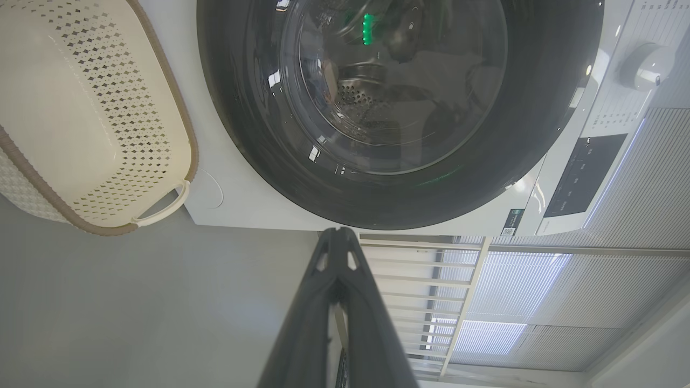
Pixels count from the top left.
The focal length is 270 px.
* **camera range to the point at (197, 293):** 60.9 cm
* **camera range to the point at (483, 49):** 33.2 cm
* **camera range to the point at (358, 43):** 36.5 cm
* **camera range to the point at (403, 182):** 41.5 cm
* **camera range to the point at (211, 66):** 33.5 cm
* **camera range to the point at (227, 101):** 35.6 cm
